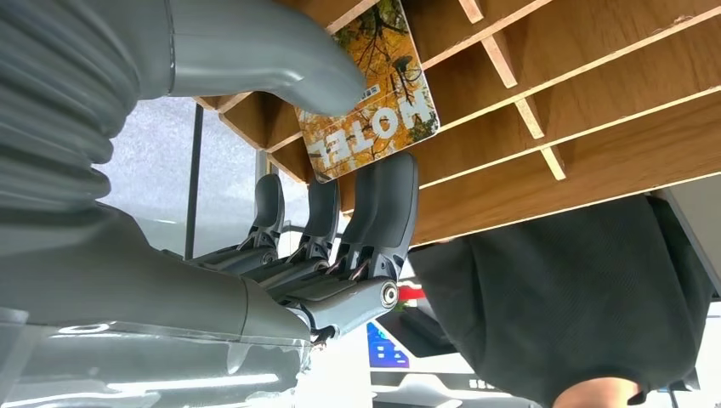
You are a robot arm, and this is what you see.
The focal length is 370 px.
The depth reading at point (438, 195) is 18 cm.
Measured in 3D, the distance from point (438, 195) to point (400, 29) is 9 cm.
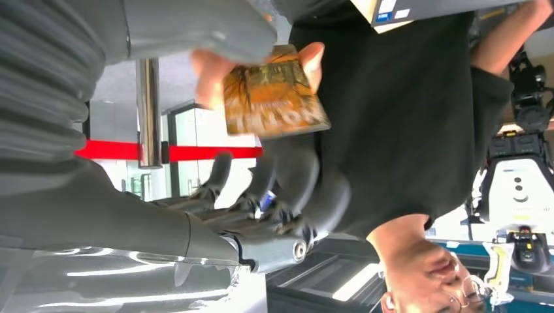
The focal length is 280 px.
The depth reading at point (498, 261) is 145 cm.
